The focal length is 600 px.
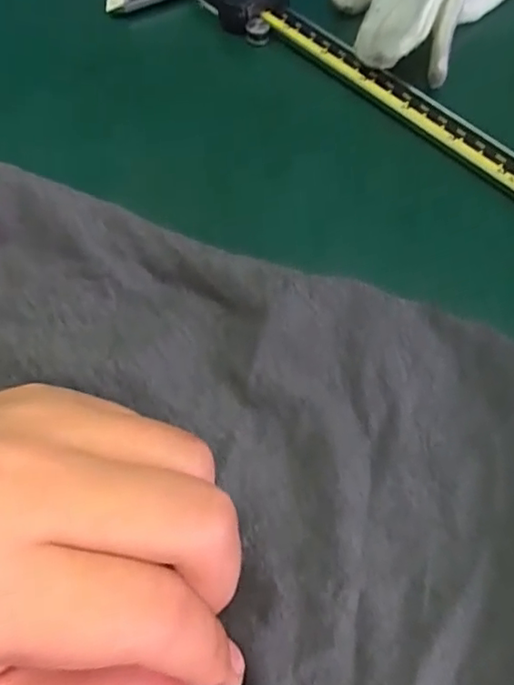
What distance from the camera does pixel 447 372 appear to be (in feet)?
0.617

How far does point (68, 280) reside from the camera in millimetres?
215

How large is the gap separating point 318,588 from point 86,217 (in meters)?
0.148

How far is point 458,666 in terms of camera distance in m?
0.153

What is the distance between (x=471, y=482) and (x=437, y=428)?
0.060ft

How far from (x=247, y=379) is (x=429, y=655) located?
0.090 meters

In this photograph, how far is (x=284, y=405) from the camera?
0.187 metres

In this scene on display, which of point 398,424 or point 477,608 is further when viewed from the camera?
point 398,424

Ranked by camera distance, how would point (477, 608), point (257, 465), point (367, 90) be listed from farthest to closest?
1. point (367, 90)
2. point (257, 465)
3. point (477, 608)

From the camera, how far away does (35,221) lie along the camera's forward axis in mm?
224

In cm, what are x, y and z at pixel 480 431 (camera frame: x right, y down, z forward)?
(6.8, 2.7, 18.1)

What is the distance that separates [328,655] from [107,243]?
0.493 ft

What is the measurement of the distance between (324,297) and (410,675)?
0.107 meters

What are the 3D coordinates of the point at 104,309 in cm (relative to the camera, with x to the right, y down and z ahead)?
(-5.3, -1.2, 21.0)

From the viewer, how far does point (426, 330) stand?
19.1cm

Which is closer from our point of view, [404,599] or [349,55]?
[404,599]

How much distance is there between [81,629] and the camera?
118 mm

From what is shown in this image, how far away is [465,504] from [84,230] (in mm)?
158

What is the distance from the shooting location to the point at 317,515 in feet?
0.562

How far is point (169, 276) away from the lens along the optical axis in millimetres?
212

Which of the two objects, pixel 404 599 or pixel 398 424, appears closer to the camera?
pixel 404 599

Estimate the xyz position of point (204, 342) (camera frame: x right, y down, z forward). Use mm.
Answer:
(-18, 0, 200)

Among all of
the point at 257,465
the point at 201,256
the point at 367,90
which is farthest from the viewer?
the point at 367,90
